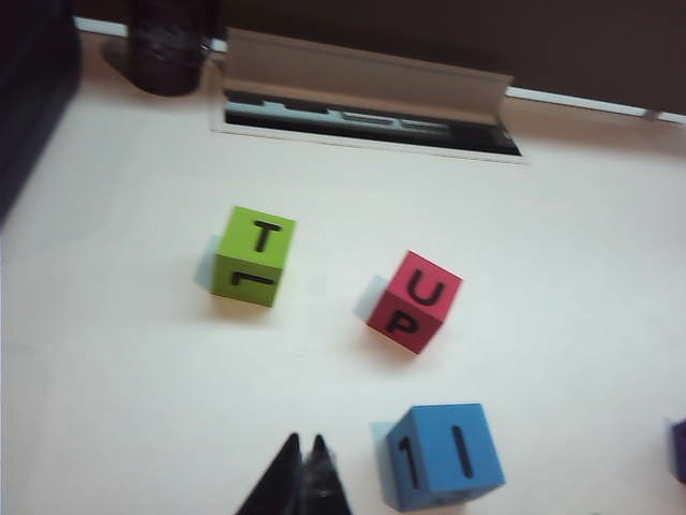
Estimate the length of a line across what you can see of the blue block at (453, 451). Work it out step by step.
Physical size ≈ 7.1 cm
Edges: (389, 464), (493, 443)
Size in the image = √((493 − 389)² + (464 − 443)²) = 106 px
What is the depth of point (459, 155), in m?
0.59
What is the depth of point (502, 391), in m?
0.39
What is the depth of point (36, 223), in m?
0.38
